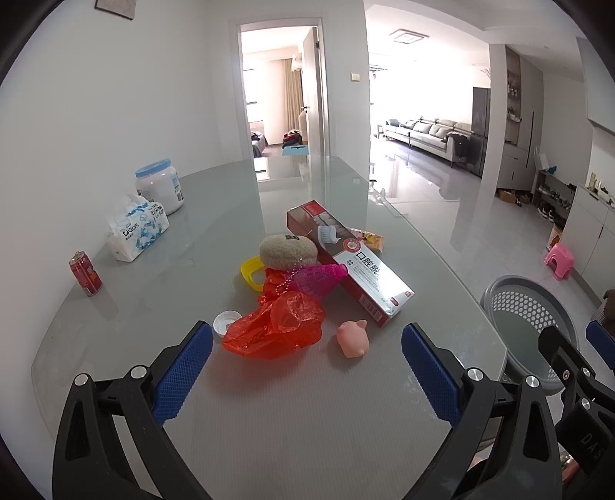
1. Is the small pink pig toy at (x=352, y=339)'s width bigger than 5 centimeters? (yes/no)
no
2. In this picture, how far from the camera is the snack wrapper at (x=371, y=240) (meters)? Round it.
around 0.41 meters
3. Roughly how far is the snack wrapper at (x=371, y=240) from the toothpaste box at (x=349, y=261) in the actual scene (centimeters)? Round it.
around 14 centimeters
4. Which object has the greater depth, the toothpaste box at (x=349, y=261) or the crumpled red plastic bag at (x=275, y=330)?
the toothpaste box
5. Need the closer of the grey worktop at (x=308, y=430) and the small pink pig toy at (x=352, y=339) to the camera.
the grey worktop
